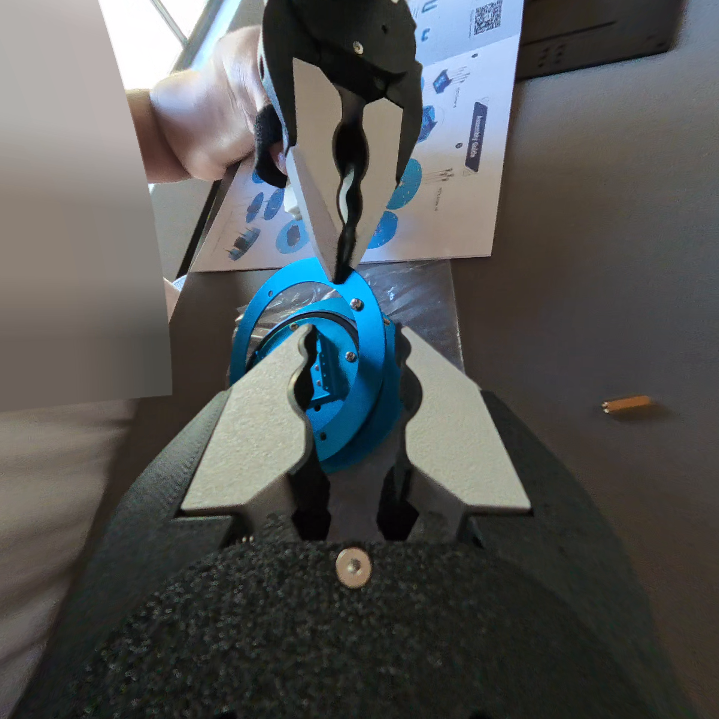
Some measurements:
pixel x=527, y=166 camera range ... 0.200 m.
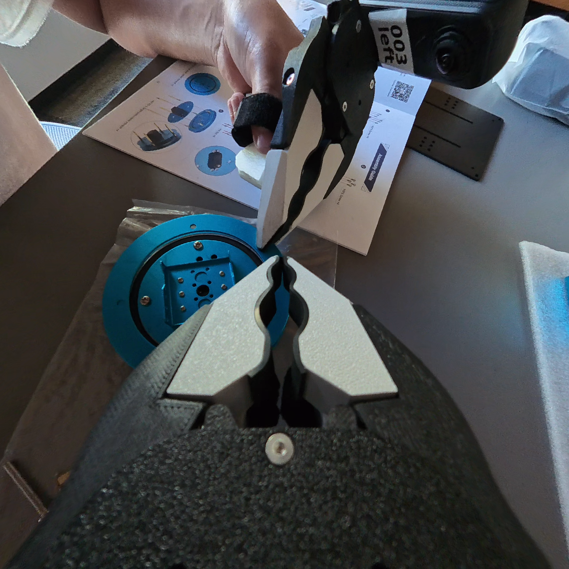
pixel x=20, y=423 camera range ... 0.137 m.
